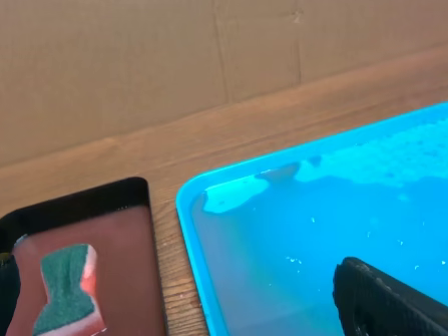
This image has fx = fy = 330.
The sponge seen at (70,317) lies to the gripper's left.
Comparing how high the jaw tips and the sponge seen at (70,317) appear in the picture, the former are higher.
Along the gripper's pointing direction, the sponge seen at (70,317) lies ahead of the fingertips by 3.9 in.
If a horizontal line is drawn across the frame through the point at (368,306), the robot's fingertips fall above it.
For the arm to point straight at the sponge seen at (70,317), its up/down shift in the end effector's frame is 5.9 in down.
